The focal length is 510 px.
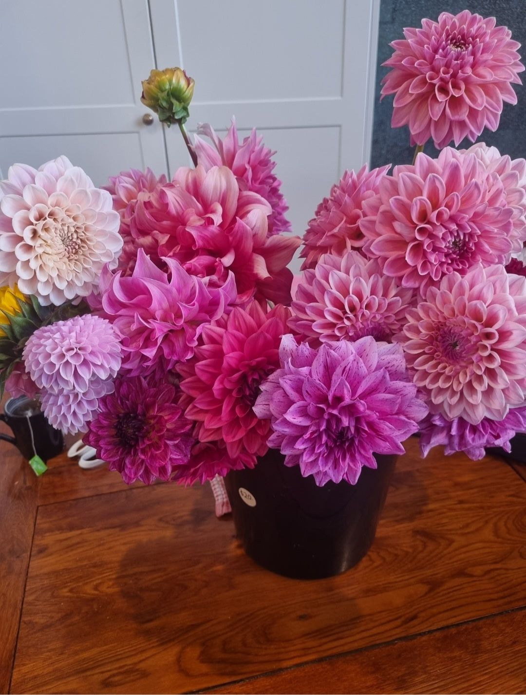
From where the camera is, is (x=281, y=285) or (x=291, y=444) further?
(x=281, y=285)

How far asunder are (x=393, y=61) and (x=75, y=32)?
160 cm

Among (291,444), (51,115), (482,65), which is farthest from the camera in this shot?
(51,115)

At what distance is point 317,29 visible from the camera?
172cm

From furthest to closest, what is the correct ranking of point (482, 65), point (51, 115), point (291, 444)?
point (51, 115), point (482, 65), point (291, 444)

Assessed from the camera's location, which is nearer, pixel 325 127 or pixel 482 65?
pixel 482 65

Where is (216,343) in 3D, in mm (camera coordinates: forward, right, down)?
(318, -29, -2)

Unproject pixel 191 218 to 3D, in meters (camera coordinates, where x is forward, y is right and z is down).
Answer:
(0.34, -0.05, -0.09)

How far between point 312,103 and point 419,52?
1558 mm

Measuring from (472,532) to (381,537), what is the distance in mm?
91

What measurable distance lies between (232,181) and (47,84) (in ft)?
5.49

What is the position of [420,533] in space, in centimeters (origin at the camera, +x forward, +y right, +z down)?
(51, 16, 18)

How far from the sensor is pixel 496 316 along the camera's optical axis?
288 millimetres

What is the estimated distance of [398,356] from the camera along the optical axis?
30 centimetres

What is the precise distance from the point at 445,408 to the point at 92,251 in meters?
0.24

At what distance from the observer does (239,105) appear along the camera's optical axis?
1.77m

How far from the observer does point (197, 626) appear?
427mm

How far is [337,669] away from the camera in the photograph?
1.28 ft

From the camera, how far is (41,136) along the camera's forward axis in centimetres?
174

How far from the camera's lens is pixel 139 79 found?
1.69 m

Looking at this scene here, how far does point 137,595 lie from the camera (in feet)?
1.49

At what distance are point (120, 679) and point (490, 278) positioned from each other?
0.40 m

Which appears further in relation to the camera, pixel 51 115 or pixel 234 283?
pixel 51 115
